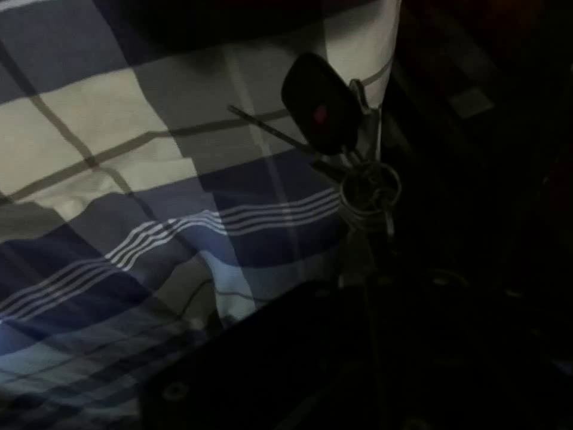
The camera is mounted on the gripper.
Operator: Point <49, 202> to point <64, 181>, how far? I need it in centimeters.
Robot: 3.2
Operator: Which of point <64, 181> and point <330, 28> is at the greater distance from the camera?
Robot: point <64, 181>
Operator: How far away does point <30, 62> sit from the point where this was shot? I need it in centimeters.
Robot: 32.8
Operator: If you measured straight from point <330, 28> to point <207, 84> with a ruler, what would you get? I need it in centimeters.
Robot: 11.0
